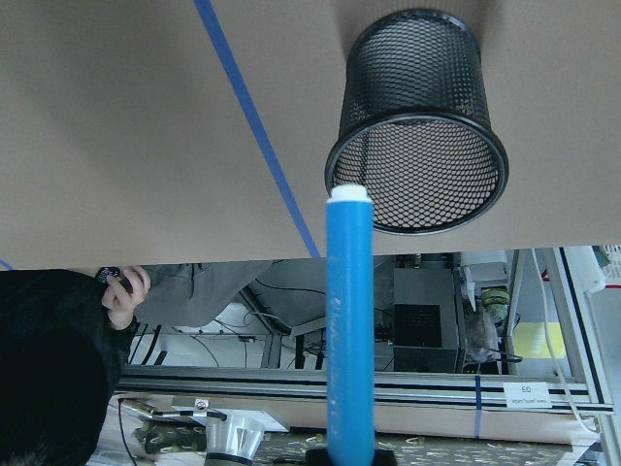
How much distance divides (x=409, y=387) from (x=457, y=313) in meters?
0.560

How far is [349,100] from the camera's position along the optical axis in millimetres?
241

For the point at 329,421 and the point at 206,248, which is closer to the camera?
the point at 329,421

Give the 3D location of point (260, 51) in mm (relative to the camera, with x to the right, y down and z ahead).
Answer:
(-32, -115, 286)

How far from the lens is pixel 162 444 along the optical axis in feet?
4.198

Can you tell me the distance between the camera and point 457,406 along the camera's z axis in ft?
2.914

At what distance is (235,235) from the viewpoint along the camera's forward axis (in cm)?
45.1

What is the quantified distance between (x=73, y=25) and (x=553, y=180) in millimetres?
355

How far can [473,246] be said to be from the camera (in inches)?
16.41

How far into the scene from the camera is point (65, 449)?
0.667 metres

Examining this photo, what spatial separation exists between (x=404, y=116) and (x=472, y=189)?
0.075 metres

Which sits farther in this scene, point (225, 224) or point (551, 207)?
point (225, 224)

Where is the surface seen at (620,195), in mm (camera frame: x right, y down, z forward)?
(240, -28, 346)

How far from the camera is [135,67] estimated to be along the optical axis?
0.306 meters

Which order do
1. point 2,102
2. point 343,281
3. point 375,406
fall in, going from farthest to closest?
1. point 375,406
2. point 2,102
3. point 343,281

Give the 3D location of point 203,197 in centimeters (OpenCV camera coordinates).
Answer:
(-9.8, -3.1, 41.0)

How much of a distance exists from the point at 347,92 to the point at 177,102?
14.1cm

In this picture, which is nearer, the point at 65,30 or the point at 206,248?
the point at 65,30

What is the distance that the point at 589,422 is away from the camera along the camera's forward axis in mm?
859

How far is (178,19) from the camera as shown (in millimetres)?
275

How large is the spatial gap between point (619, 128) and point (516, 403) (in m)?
0.714

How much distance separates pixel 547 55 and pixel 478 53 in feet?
0.141

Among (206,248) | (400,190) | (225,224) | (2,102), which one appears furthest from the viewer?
(206,248)
